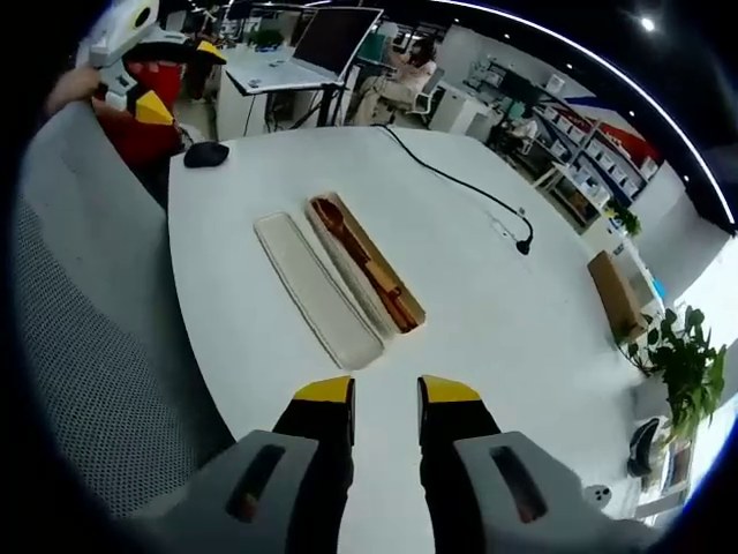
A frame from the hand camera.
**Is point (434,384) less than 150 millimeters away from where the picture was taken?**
Yes

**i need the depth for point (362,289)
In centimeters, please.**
28.2 centimeters

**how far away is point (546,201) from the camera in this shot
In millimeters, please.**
822 millimeters

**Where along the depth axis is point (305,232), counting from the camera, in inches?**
12.7 inches

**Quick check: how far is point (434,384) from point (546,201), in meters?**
1.044 meters

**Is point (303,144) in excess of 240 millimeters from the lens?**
Yes

